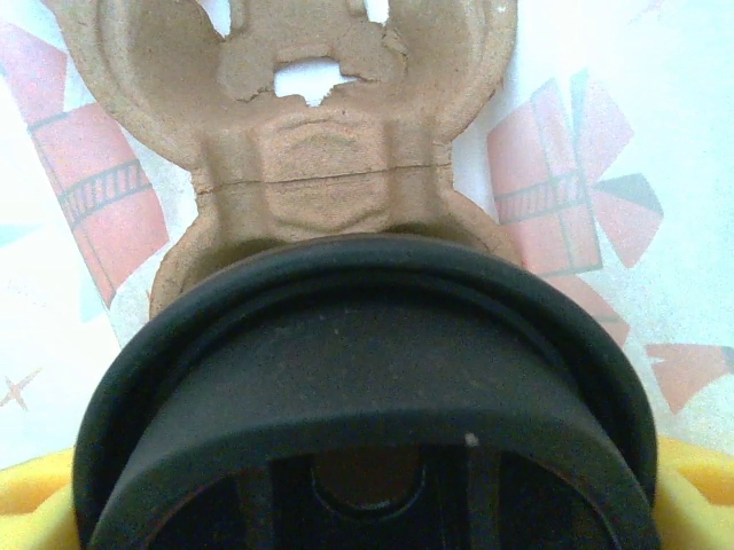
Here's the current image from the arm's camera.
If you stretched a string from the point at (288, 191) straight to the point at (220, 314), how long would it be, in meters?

My estimate is 0.05 meters.

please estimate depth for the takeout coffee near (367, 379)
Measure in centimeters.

5 centimeters, roughly.

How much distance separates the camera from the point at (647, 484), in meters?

It's about 0.06 meters away.

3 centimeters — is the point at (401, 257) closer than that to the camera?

no

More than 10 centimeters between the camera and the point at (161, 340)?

no

